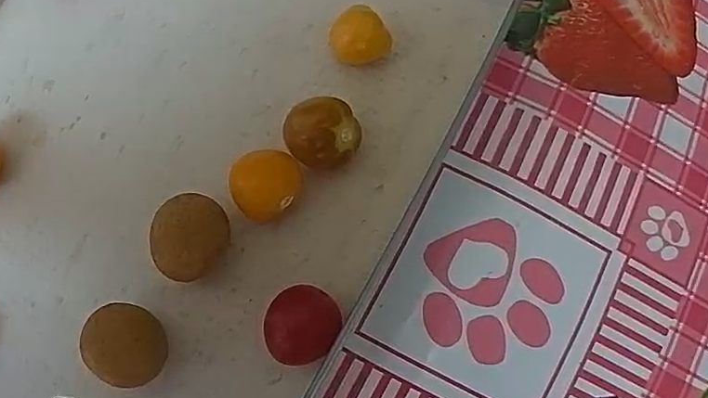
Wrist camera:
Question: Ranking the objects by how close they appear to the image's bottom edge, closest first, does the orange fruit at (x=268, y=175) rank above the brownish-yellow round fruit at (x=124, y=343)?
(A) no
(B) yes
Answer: (A) no

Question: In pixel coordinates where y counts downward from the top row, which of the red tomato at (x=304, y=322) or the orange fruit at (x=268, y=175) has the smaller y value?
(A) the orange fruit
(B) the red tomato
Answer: (A) the orange fruit

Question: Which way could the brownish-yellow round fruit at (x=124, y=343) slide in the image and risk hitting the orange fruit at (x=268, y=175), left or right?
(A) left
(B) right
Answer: (B) right

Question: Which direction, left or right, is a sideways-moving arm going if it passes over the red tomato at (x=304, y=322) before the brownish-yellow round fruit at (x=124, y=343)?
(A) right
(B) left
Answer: (B) left

